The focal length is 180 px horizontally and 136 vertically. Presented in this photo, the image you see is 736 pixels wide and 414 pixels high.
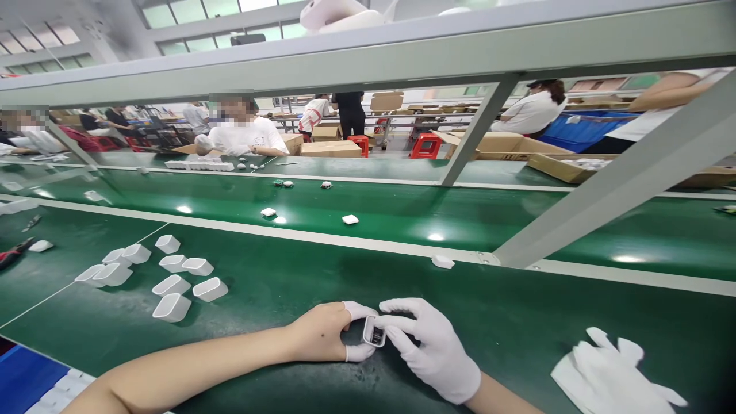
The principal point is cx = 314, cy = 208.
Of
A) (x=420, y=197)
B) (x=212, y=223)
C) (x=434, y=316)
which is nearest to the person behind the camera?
(x=434, y=316)

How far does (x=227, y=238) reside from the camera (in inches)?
19.65

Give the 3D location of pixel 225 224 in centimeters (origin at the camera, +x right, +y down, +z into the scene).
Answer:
(-27.0, 6.6, 55.2)

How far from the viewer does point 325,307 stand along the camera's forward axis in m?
0.271

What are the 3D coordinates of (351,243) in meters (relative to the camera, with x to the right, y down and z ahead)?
(0.091, 0.114, 0.449)

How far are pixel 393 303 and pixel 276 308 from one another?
0.642 ft

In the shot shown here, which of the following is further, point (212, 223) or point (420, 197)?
point (420, 197)

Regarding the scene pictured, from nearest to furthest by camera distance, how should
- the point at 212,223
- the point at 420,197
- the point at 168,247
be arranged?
the point at 168,247
the point at 212,223
the point at 420,197

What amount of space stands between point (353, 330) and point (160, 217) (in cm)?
68.6

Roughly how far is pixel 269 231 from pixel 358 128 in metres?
3.048

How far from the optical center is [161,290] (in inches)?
12.89

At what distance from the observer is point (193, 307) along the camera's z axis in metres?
0.334

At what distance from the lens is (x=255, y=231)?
20.19 inches

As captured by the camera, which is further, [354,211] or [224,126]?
[224,126]

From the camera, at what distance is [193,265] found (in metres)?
0.376

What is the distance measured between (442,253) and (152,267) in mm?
672

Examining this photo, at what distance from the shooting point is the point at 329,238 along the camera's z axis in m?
0.467

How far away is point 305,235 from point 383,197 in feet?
1.141

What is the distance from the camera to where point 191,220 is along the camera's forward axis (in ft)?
1.910

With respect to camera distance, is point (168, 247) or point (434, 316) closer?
point (434, 316)

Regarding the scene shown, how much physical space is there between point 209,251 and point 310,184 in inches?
19.54

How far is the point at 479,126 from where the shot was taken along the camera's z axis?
537 millimetres

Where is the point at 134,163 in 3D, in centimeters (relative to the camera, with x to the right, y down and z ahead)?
(-161.4, -53.2, 163.3)
